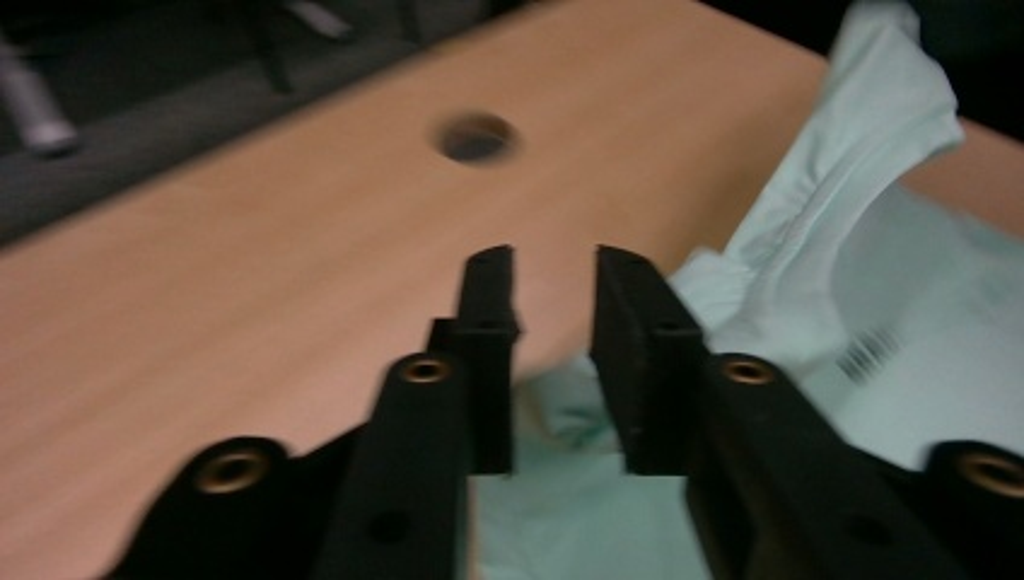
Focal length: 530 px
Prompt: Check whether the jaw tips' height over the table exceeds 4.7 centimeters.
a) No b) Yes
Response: b)

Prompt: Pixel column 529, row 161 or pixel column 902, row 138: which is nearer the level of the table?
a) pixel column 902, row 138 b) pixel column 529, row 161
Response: b)

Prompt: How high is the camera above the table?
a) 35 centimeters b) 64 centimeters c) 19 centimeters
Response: c)

